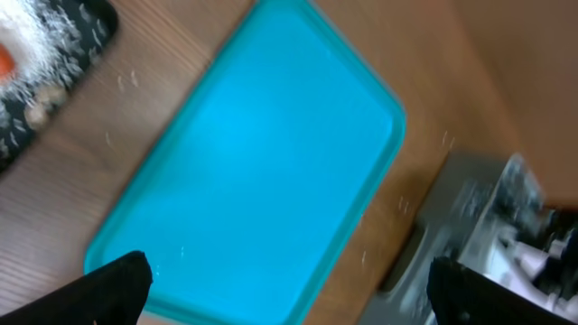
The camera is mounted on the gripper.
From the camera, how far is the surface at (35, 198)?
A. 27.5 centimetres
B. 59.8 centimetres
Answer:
A.
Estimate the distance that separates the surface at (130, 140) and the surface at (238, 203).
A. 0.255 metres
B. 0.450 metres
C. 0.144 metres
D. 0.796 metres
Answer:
C.
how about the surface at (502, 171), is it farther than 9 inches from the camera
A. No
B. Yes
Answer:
B.
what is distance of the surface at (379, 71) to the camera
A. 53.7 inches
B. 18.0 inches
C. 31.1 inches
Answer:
B.
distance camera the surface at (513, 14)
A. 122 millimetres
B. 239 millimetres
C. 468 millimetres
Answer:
C.
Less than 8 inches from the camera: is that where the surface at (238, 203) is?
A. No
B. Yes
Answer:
A.
